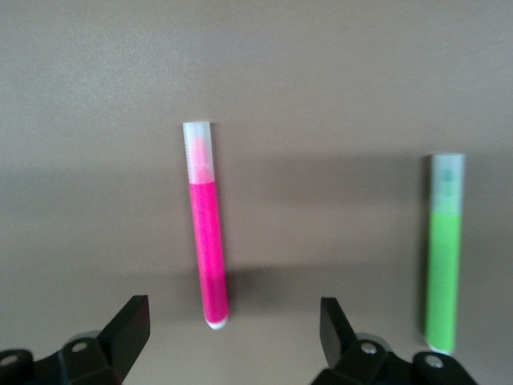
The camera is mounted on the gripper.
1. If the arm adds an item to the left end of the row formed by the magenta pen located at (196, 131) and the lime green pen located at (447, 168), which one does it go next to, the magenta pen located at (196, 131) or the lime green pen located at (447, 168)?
The magenta pen
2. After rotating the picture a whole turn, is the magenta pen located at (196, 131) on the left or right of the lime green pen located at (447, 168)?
Left
